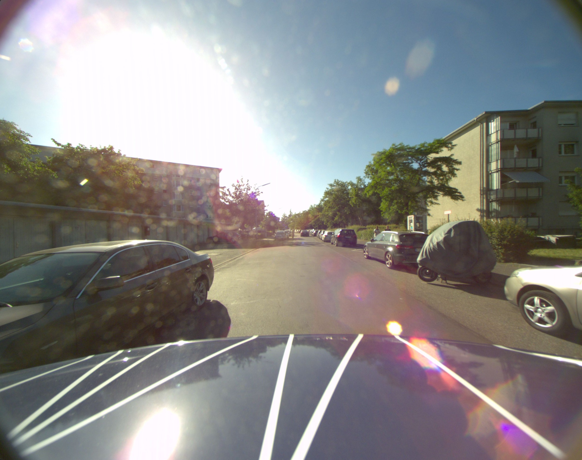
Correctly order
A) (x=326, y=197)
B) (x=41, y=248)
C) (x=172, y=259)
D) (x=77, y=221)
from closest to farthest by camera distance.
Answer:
(x=172, y=259), (x=41, y=248), (x=77, y=221), (x=326, y=197)

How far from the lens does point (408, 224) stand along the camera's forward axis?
1848 centimetres

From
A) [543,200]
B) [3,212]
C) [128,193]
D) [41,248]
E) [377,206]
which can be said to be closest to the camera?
[3,212]

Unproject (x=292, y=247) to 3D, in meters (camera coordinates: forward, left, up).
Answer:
(19.03, 0.01, -1.41)

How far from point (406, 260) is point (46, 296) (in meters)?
8.40

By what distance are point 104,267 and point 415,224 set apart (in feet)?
65.5

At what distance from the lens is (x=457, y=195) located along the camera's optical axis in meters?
19.2

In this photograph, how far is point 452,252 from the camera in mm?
5253

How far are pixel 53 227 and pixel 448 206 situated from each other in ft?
112

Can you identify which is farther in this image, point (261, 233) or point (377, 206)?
point (377, 206)

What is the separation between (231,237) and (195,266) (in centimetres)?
2111

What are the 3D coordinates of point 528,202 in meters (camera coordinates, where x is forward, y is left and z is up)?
(19.47, -22.52, 2.82)

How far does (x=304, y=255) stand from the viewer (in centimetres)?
1275

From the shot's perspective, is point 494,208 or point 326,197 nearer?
point 494,208

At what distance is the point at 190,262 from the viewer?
406 centimetres

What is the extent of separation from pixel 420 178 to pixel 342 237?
1182 cm

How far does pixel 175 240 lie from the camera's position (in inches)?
774

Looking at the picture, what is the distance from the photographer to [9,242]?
841 cm

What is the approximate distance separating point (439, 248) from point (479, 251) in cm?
94

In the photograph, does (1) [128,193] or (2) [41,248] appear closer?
(2) [41,248]

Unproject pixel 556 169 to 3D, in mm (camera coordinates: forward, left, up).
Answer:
(18241, -23594, 5565)

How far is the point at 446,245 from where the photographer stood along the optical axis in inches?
208

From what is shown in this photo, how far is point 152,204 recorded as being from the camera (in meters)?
37.9
